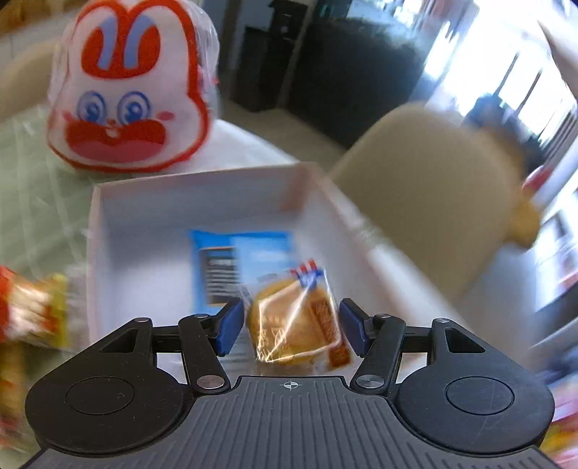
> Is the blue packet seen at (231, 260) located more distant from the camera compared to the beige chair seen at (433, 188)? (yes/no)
no
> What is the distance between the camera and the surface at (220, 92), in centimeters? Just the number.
216.9
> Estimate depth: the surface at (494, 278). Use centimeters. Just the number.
160.2
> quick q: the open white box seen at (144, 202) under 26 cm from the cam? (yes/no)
yes
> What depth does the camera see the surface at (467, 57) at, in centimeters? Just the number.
254.6
